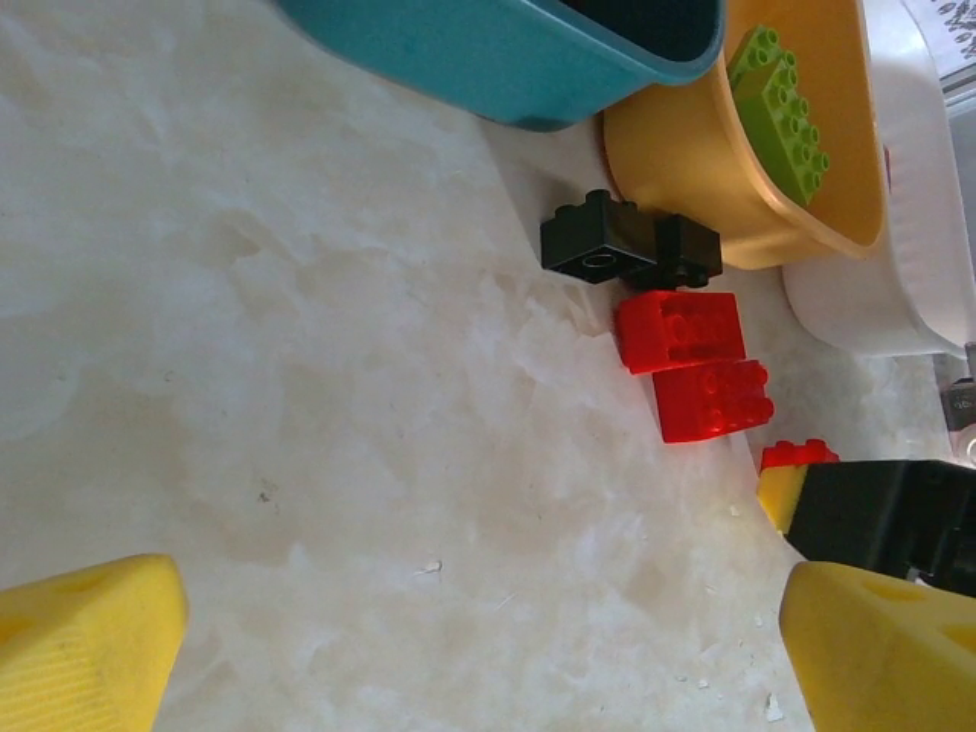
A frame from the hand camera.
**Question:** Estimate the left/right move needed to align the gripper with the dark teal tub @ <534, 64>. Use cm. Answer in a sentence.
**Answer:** Compared with the fingertips, the dark teal tub @ <534, 64> sits off to the side by 1.5 centimetres to the right.

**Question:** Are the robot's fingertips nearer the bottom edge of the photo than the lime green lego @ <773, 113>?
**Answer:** Yes.

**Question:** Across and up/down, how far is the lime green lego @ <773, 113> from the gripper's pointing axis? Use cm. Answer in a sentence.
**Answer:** Aligning the claw with the lime green lego @ <773, 113> in the end effector's frame takes 13.5 centimetres to the right and 5.8 centimetres up.

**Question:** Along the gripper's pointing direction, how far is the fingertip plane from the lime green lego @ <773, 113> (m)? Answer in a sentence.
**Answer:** Moving straight along its axis, the tool tip reaches the level of the lime green lego @ <773, 113> after 0.232 metres.

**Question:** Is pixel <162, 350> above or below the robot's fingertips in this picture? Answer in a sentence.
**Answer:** In the picture, pixel <162, 350> is above the robot's fingertips.

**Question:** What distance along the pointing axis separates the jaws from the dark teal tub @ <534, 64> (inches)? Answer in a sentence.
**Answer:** Projected onto the approach axis, the distance from the fingertips to the dark teal tub @ <534, 64> comes to 5.2 inches.

